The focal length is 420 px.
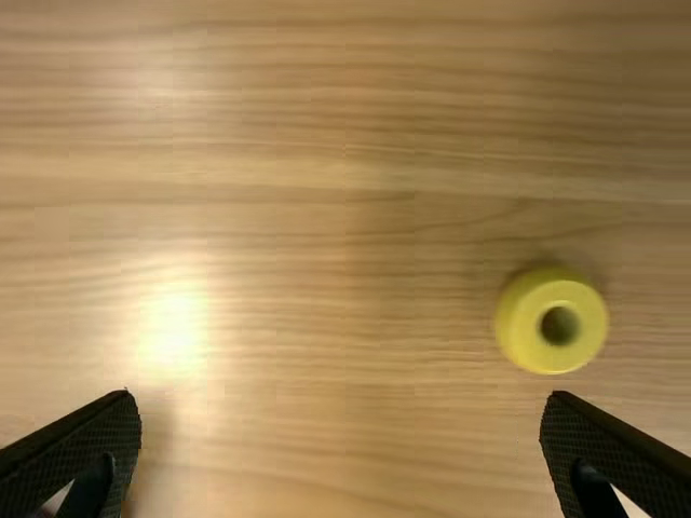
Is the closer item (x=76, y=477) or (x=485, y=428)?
(x=76, y=477)

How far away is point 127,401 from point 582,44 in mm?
220

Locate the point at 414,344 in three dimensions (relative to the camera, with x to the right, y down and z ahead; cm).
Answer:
(3.7, 4.1, 20.5)

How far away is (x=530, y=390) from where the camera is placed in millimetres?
207

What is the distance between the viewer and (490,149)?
19.1cm

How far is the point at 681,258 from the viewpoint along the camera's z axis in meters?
0.196

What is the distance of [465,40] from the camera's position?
184mm

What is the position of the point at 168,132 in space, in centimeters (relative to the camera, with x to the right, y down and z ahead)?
(-7.8, -5.9, 19.2)

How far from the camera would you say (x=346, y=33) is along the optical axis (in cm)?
18.5

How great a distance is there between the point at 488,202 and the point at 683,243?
0.095m

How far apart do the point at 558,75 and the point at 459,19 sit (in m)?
0.051

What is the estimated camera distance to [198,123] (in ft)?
0.628

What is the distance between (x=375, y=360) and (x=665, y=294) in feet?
0.470

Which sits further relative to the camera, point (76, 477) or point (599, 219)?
point (599, 219)

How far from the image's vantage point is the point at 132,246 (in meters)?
0.201

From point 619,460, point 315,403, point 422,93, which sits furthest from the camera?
point 315,403

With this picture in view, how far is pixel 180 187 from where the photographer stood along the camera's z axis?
0.643 feet

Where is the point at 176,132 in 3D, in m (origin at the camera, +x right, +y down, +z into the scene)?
(-0.075, -0.059, 0.192)

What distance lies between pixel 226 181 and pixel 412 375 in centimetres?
13.0

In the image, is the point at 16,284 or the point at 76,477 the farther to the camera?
the point at 16,284

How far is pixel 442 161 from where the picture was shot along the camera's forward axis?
0.192 meters

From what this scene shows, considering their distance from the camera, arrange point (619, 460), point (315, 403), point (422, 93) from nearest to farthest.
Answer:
1. point (619, 460)
2. point (422, 93)
3. point (315, 403)
